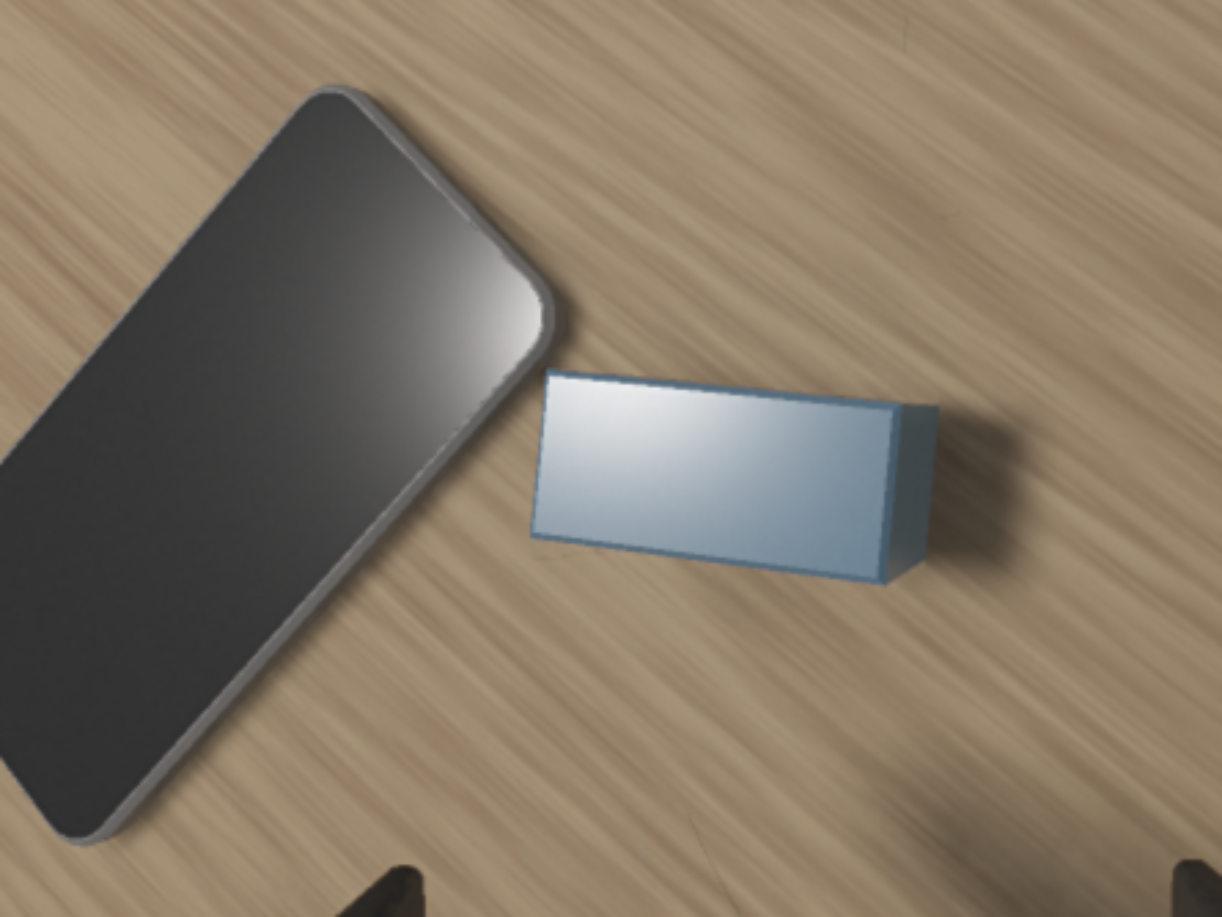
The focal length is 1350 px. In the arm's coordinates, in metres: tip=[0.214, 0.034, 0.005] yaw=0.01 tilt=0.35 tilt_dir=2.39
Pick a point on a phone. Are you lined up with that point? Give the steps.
Phone: at (229, 459)
Where the gripper would land: (915, 732)
Offset right in the image ≈ -0.135 m
Offset up in the image ≈ 0.048 m
Image right, in the arm's axes = (cos(yaw), sin(yaw)) = (cos(0.01), sin(0.01)) = (1.000, 0.010)
Image up, in the arm's axes = (-sin(yaw), cos(yaw)) = (-0.010, 1.000)
Move = offset right × image right + offset up × image up = -0.135 × (1.000, 0.010) + 0.048 × (-0.010, 1.000) = (-0.135, 0.047) m
Target = tip + move = (0.214, 0.034) + (-0.135, 0.047) = (0.079, 0.081) m
Distance to move = √((-0.135)² + 0.047²) = 0.143 m
Lined up (within 0.02 m)? 0.143 ≥ 0.02, so no
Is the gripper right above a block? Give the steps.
Block: at (734, 476)
Where the gripper would land: (915, 732)
Offset right in the image ≈ -0.021 m
Offset up in the image ≈ 0.046 m
Image right, in the arm's axes = (cos(yaw), sin(yaw)) = (cos(0.01), sin(0.01)) = (1.000, 0.010)
Image up, in the arm's axes = (-sin(yaw), cos(yaw)) = (-0.010, 1.000)
Move = offset right × image right + offset up × image up = -0.021 × (1.000, 0.010) + 0.046 × (-0.010, 1.000) = (-0.021, 0.046) m
Target = tip + move = (0.214, 0.034) + (-0.021, 0.046) = (0.193, 0.080) m
Distance to move = √((-0.021)² + 0.046²) = 0.051 m
Lined up (within 0.02 m)? 0.051 ≥ 0.02, so no
